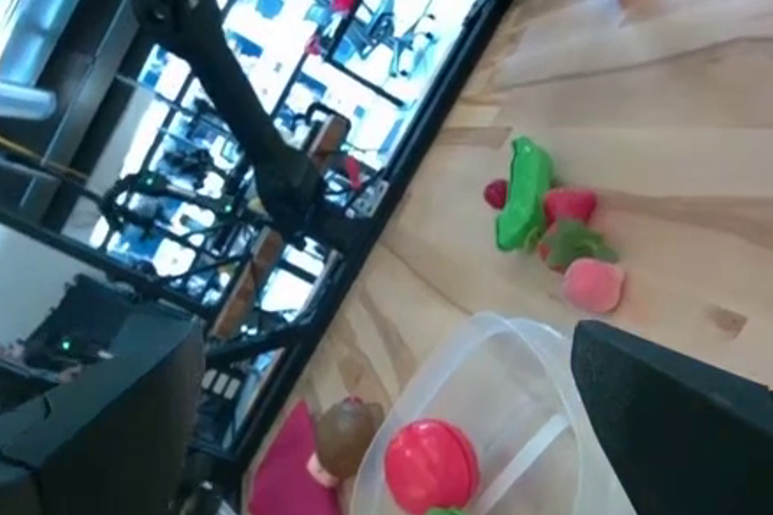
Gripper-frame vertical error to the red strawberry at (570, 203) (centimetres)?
down: 4.6

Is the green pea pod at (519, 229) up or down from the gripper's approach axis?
down

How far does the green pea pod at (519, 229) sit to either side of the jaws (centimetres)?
right: 10.5

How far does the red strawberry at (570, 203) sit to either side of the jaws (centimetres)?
right: 12.7

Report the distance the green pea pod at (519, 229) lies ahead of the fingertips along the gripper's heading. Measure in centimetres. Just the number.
27.9

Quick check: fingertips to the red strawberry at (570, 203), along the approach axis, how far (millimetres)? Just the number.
252

